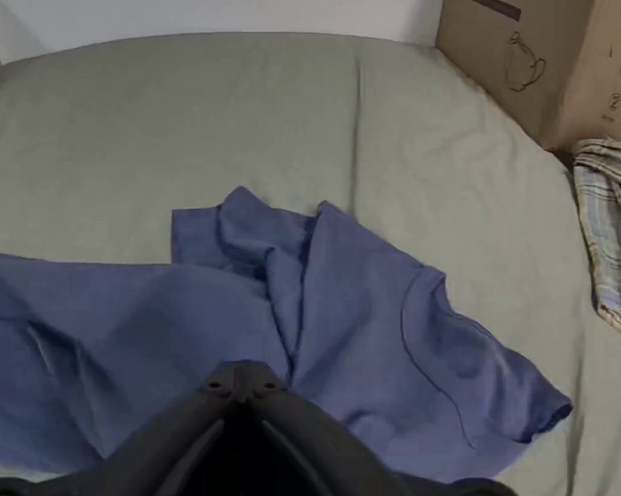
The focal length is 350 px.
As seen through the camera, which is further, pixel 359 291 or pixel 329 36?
pixel 329 36

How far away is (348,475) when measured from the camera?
59 millimetres

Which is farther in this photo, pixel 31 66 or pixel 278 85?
pixel 31 66

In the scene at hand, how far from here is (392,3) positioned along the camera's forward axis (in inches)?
33.82

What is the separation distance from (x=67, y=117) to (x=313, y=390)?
583 mm

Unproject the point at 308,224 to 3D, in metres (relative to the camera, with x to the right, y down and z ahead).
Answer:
(-0.002, -0.022, 0.328)

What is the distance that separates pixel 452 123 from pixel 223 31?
0.72 meters

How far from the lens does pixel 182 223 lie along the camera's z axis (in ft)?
1.05

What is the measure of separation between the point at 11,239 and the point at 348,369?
0.37 meters

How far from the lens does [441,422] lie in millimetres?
218

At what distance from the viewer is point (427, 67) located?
0.77 m

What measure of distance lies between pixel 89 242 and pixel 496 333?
15.69 inches

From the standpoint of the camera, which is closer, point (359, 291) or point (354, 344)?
point (354, 344)

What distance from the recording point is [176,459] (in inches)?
2.43

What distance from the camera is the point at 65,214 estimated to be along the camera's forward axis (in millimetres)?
316

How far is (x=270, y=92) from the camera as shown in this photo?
556 mm

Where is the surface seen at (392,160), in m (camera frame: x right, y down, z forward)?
(0.112, -0.114, 0.446)
